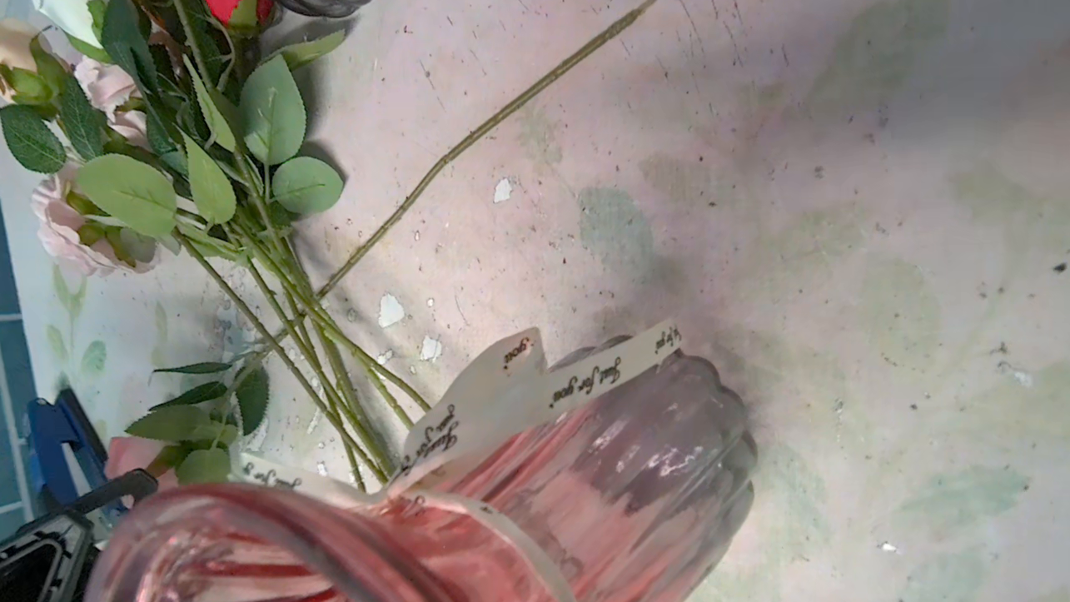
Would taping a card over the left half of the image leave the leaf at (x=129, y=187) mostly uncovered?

no

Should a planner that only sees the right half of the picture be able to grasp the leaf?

no

